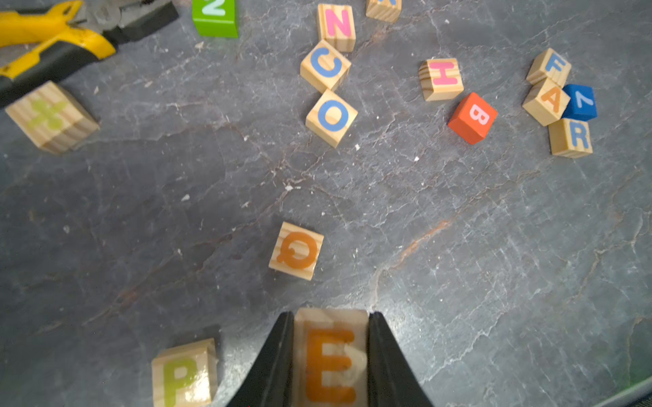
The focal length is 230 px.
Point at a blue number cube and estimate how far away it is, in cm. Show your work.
Location: (580, 111)
Endpoints: (579, 120), (580, 85)
Apparent size = √((580 − 579)² + (120 − 85)²) = 35 px
Physical size ≈ 3.3 cm
Depth = focal length × physical size / apparent size = 230 × 3.3 / 35 = 21.7 cm
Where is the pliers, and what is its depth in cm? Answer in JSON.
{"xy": [80, 30], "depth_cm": 14.7}
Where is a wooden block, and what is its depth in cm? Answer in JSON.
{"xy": [329, 346], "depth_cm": 8.3}
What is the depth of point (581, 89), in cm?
22.3
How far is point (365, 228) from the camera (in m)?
0.18
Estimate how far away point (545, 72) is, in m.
0.22
